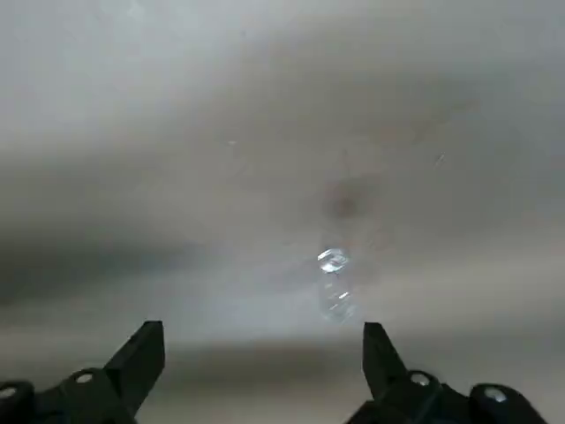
How deep is the sample vial at 336,283 relative to the fingertips, in the gripper's pointing direction? A rough figure will do. 8 inches.
How much lateral travel brings the tool tip in line with the sample vial at 336,283? A rough figure will do. Right: 2 inches.
